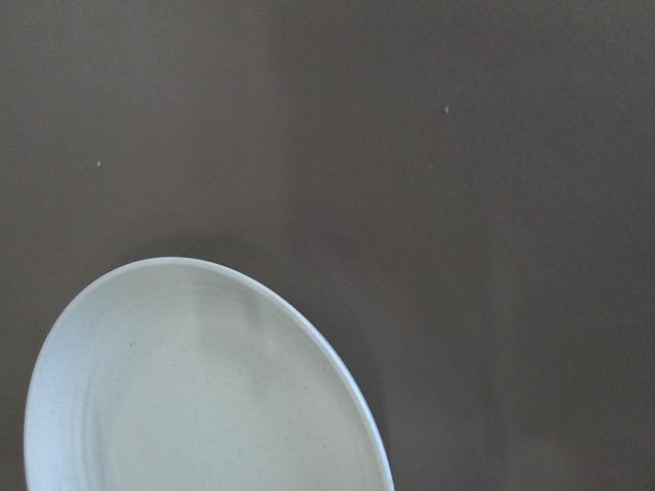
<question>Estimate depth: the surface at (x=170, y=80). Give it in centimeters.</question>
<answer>I'd say 23.7 centimeters.</answer>
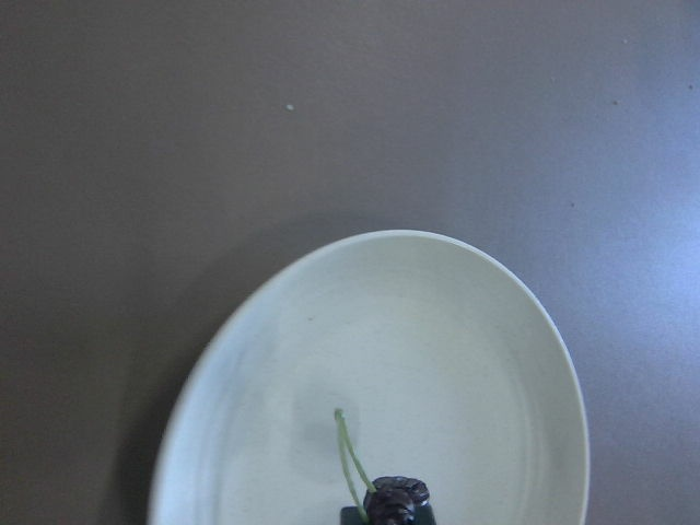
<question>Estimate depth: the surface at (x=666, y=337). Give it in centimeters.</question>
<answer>I'd say 33.7 centimeters.</answer>
